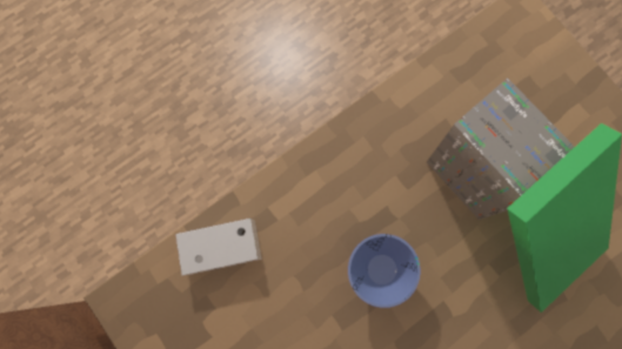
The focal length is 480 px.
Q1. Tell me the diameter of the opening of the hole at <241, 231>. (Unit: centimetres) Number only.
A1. 1.1

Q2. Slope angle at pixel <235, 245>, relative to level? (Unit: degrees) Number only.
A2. 0

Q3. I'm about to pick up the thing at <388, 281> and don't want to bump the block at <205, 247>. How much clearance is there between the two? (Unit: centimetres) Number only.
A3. 10.9

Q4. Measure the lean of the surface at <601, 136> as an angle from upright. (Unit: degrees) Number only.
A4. 57

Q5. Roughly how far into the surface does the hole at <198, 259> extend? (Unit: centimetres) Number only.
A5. 0.5

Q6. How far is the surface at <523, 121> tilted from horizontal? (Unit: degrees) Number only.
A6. 0

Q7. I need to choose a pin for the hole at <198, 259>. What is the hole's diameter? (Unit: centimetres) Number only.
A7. 1.0

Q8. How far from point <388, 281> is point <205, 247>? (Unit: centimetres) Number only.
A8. 22.4

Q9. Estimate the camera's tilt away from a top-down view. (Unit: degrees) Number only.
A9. 12

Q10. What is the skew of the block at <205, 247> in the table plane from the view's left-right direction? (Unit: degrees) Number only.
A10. 11

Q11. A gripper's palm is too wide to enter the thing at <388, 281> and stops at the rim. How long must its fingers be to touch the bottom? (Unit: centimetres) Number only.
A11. 3.6

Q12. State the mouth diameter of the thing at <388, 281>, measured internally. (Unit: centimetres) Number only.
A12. 7.8

